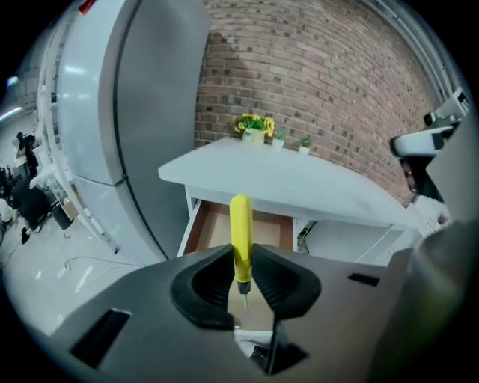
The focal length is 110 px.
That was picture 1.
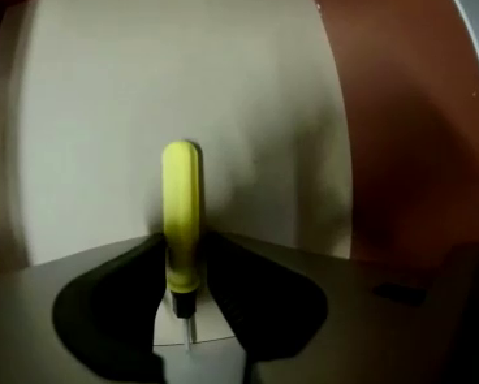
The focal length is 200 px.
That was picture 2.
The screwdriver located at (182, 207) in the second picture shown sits 10.3 centimeters from the camera.
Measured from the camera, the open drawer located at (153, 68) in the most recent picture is 9.1 centimeters away.
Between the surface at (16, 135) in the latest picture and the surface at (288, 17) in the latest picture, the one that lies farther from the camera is the surface at (288, 17) in the latest picture.
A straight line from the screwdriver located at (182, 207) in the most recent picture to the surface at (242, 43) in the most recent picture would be 10.9 centimeters long.
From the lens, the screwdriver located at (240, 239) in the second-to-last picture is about 10.2 centimeters away.
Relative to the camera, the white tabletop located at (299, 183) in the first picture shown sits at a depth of 23.9 centimeters.
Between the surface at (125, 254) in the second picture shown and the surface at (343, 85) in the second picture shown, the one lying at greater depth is the surface at (343, 85) in the second picture shown.
